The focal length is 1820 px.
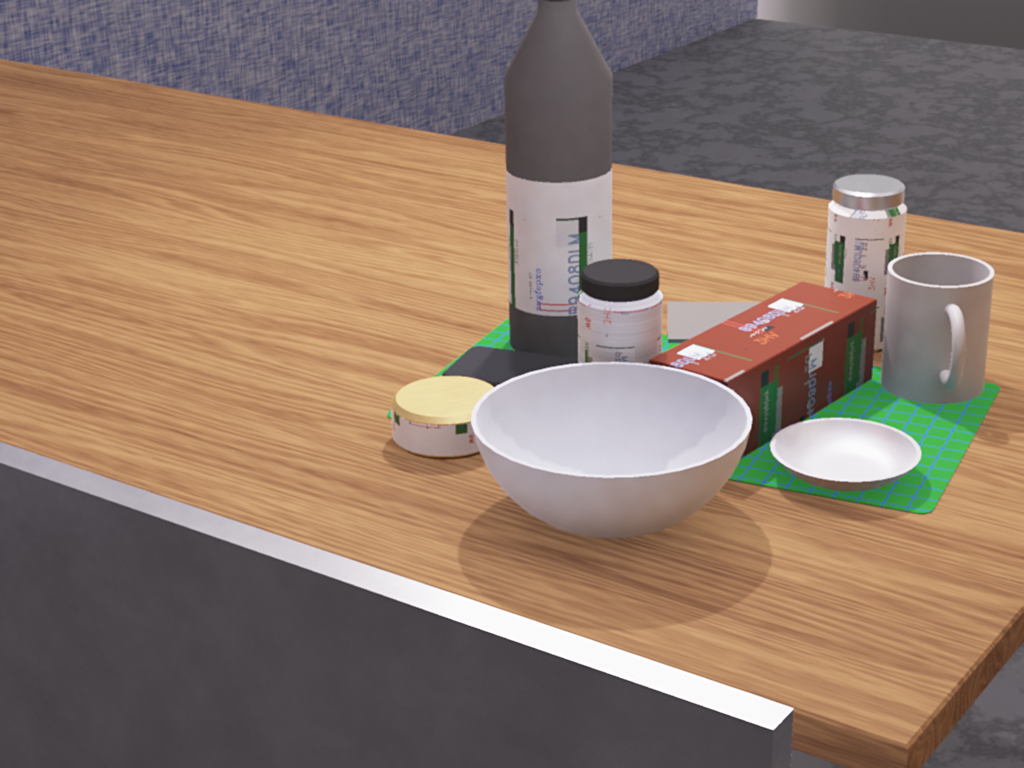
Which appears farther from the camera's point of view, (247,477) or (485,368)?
(485,368)

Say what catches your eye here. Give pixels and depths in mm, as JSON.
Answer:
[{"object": "box", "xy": [785, 355], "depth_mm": 1361}]

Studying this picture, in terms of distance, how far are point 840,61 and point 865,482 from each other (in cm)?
464.8

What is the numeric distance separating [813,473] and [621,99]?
13.517 feet

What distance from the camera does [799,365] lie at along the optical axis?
138.1cm

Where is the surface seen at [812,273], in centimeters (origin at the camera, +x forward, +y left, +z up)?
(171.8, -28.3, 10.4)

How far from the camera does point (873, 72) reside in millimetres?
5576

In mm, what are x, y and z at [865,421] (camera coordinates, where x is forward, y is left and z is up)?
(1354, -263, -28)

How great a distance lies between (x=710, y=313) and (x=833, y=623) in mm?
527

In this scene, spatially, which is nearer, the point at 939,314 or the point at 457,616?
the point at 457,616

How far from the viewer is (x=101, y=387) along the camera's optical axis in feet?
4.92

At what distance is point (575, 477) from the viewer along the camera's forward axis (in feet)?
3.83

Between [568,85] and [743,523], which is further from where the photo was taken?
[568,85]

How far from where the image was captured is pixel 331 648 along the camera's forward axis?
3.172 feet

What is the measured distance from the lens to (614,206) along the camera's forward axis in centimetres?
192.0

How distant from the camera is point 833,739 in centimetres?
103.7

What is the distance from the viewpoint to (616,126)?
5.06 meters

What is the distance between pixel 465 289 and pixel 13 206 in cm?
57.0
